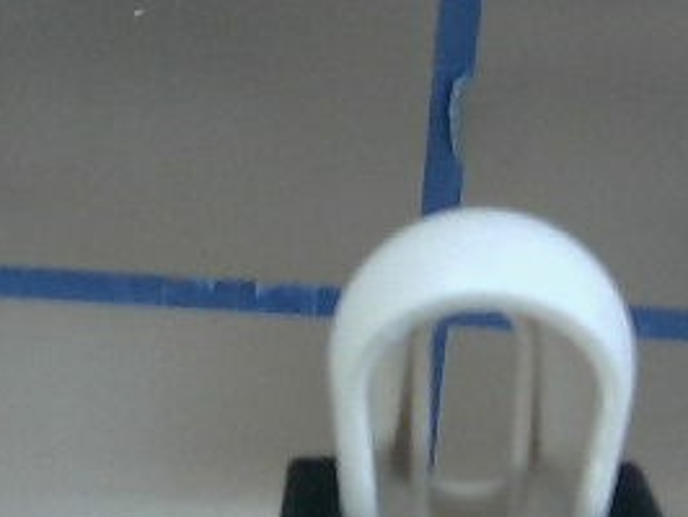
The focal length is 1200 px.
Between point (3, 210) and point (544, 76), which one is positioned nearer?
point (544, 76)

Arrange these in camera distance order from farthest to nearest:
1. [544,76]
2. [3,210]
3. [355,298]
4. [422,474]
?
[3,210] → [544,76] → [422,474] → [355,298]

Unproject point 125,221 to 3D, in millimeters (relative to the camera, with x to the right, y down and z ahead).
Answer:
(-56, -10, 310)

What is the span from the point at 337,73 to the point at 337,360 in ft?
0.549

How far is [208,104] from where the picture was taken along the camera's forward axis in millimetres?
294

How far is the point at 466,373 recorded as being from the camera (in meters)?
0.331

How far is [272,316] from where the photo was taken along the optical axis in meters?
0.322

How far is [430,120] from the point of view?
11.61 inches

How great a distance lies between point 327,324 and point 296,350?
12 mm

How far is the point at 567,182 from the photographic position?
302 mm

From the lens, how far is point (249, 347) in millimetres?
328

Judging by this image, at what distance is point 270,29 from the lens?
28.5 cm

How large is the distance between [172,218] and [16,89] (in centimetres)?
4.9

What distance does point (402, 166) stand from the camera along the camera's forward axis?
0.300 metres

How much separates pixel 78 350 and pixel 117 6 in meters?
0.099

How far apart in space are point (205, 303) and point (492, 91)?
95mm

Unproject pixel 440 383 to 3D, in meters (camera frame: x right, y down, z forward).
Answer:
(0.027, 0.035, 0.334)

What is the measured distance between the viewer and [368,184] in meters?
0.303

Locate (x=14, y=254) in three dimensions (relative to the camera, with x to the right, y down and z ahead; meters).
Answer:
(-0.087, -0.001, 0.319)

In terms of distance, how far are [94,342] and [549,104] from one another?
0.457ft

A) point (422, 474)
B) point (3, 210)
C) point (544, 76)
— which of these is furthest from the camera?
point (3, 210)

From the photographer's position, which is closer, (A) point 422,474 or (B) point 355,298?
(B) point 355,298
